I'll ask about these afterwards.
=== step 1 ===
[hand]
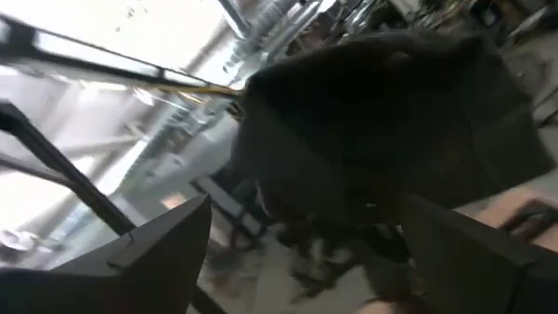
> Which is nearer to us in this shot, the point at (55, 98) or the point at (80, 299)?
the point at (80, 299)
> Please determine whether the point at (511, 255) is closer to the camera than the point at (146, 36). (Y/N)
Y
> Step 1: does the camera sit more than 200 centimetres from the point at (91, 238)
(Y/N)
Y
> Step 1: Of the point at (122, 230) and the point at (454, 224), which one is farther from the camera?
the point at (122, 230)
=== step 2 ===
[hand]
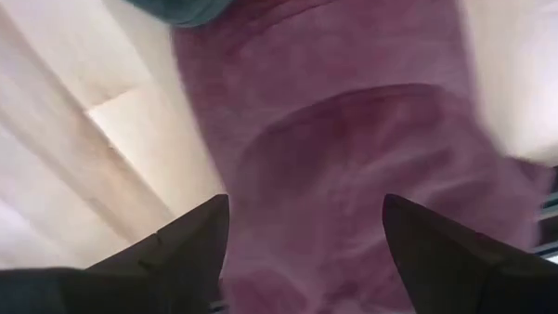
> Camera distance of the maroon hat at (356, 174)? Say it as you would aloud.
twelve centimetres
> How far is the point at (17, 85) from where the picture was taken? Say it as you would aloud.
sixteen centimetres
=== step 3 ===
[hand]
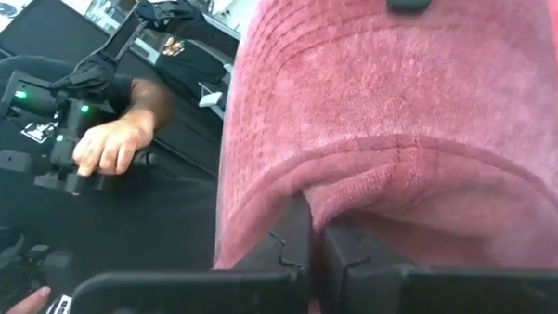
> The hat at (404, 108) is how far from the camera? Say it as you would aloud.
nine centimetres
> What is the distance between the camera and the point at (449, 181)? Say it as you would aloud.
nine centimetres
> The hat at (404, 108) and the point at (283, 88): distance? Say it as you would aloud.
four centimetres
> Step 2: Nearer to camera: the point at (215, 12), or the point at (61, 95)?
the point at (215, 12)
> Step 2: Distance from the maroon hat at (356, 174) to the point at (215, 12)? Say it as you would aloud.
eight centimetres
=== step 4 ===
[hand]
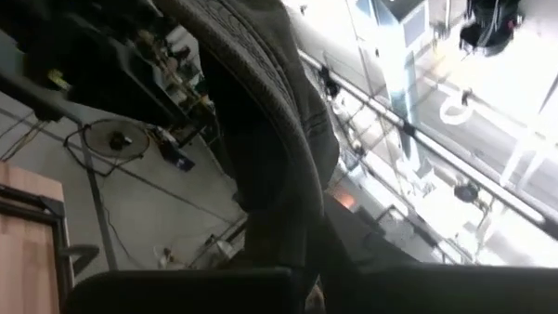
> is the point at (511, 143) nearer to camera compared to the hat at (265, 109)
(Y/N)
N
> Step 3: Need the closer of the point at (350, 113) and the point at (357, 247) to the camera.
the point at (357, 247)
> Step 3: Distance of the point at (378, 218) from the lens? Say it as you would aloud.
ten centimetres
